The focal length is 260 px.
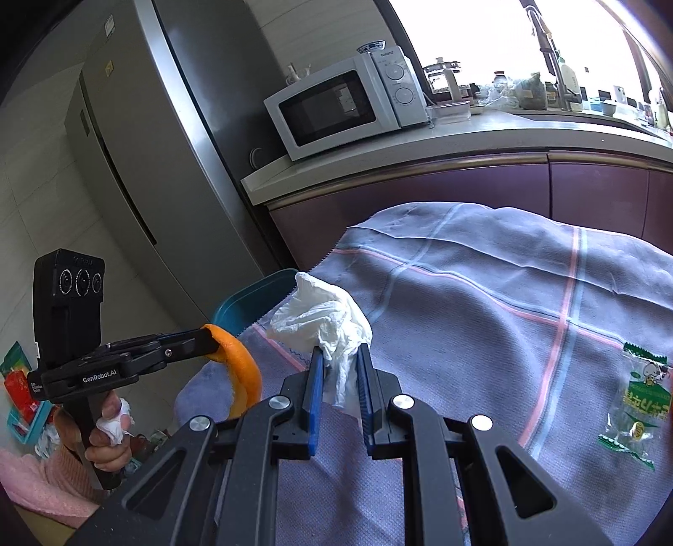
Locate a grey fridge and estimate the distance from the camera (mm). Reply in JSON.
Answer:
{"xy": [139, 147], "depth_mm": 521}

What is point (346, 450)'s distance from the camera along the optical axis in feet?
0.485

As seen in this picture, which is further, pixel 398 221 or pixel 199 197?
pixel 199 197

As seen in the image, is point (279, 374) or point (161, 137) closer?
point (279, 374)

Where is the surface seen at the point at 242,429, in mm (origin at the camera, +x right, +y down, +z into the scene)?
(-28, 41, 64)

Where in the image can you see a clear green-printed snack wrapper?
(639, 399)

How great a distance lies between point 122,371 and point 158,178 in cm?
74.1

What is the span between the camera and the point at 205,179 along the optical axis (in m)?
0.562

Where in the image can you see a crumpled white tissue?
[324, 315]

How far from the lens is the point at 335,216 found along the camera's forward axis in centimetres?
62.7

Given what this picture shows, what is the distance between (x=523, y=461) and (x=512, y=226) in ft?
0.873

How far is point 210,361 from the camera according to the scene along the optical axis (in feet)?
0.900

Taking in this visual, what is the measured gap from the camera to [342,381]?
4.36 inches

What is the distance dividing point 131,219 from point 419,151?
101.4cm

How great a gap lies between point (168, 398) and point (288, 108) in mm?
1574

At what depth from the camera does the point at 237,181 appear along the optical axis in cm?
65.0

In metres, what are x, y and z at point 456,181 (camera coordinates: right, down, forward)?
(0.247, -0.229, 0.463)

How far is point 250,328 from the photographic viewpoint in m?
0.294

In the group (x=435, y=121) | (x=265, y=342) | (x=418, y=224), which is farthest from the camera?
(x=435, y=121)

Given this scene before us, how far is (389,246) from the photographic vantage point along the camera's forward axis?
0.984 ft
